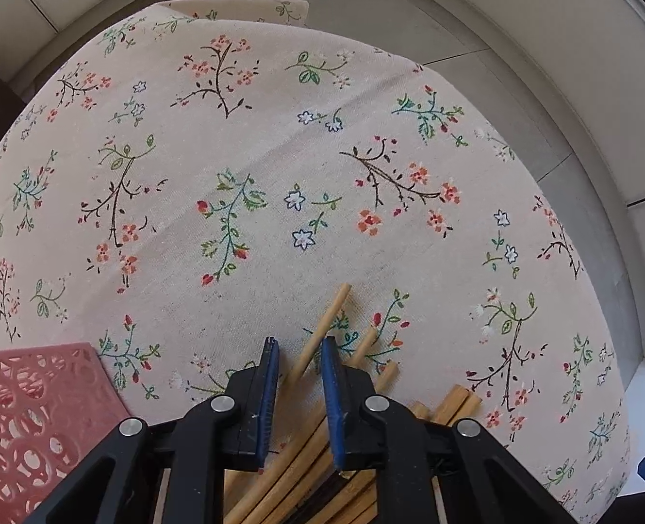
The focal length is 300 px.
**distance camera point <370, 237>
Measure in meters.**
0.130

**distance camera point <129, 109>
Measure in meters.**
0.131

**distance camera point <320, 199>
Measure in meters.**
0.131

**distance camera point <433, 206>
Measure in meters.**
0.133

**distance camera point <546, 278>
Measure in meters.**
0.131

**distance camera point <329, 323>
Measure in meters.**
0.121

